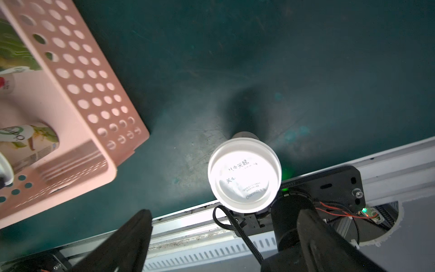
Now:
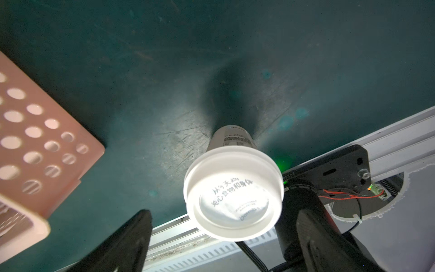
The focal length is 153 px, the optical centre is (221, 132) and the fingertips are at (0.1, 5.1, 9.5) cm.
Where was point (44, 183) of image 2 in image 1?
[117, 145]
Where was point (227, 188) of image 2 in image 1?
[239, 169]
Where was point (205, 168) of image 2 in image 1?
[227, 148]
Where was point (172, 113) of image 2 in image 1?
[204, 116]
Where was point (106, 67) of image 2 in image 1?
[167, 78]
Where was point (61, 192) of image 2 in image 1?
[124, 154]
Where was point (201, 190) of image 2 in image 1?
[221, 165]
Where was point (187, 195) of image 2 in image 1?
[211, 168]
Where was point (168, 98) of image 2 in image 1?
[203, 104]
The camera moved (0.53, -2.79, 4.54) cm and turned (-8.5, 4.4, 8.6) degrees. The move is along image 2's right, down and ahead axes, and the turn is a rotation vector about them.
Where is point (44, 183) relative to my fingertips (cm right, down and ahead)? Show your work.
Same point in image 1: (117, 145)
Lens distortion: small
Without the rotation = (117, 145) rotated by (8.5, -4.4, -8.6) degrees = (102, 139)
Shift in x = 102 − 44 = 58 px
Pixels from centre = 102 − 221 = -119 px
Depth = (focal length × move right − pixels from centre × move ahead) ÷ shift = (153 × 0.53 − (-119) × 4.54) ÷ 58 = (81.09 − (-540.26)) ÷ 58 = 621.35 ÷ 58 = 10.7 cm
Right of the camera ≈ -12.4 cm
Down from the camera ≈ 3.3 cm
From the fingertips = (right, down, depth) − fingertips = (-12.4, 3.3, 10.7) − (0.1, 5.1, 9.5) = (-12.5, -1.8, 1.2) cm
Would closing now pinch that exact spot? no
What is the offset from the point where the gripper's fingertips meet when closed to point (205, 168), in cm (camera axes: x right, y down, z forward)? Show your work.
Same point in image 1: (227, 148)
Lens distortion: small
Without the rotation = (227, 148) rotated by (8.5, -4.4, -8.6) degrees = (216, 125)
Shift in y = 125 − 168 = -43 px
Pixels from centre = 125 − 132 = -7 px
Depth = (focal length × move down − pixels from centre × move ahead) ÷ shift = (153 × (-2.79) − (-7) × 4.54) ÷ (-43) = (-426.87 − (-31.78)) ÷ (-43) = -395.09 ÷ (-43) = 9.2 cm
Right of the camera ≈ -1.0 cm
Down from the camera ≈ 2.0 cm
From the fingertips = (right, down, depth) − fingertips = (-1.0, 2.0, 9.2) − (0.1, 5.1, 9.5) = (-1.1, -3.1, -0.3) cm
Would closing now pinch that exact spot? no
